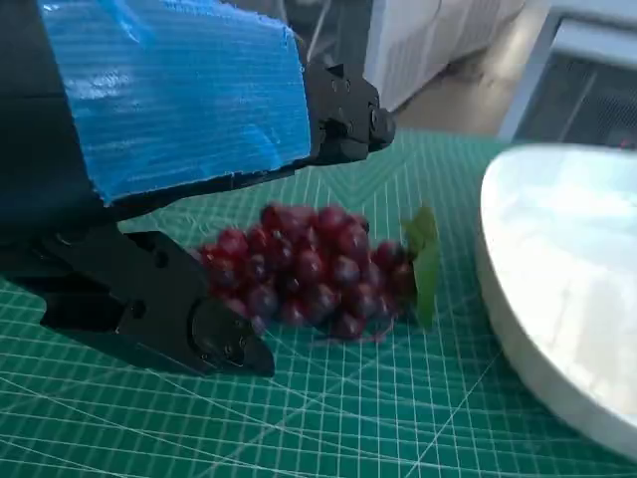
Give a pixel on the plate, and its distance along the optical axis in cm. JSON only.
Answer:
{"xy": [557, 280], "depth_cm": 26.8}

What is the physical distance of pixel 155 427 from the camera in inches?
7.16

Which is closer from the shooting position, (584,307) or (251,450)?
(251,450)

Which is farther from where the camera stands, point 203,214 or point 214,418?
point 203,214

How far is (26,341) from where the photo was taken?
209 mm

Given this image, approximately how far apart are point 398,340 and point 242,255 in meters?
0.102

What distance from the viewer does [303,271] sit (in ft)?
0.674

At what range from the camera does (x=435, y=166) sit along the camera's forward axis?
37.0 cm

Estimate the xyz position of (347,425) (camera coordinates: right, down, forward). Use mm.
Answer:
(15, 90, 189)

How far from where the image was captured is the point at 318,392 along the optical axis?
200mm

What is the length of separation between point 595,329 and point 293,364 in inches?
7.41

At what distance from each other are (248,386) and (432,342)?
108 mm

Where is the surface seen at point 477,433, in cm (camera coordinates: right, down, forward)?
(7.9, 9.5, 19.0)

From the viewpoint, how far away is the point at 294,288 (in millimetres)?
210

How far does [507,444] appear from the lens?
0.187m

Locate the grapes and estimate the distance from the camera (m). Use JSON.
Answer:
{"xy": [310, 272], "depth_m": 0.205}

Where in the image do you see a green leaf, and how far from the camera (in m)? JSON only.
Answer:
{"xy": [423, 261], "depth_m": 0.212}

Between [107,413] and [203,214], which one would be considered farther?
[203,214]

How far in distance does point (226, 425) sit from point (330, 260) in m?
0.097

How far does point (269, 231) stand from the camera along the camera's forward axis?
0.727ft
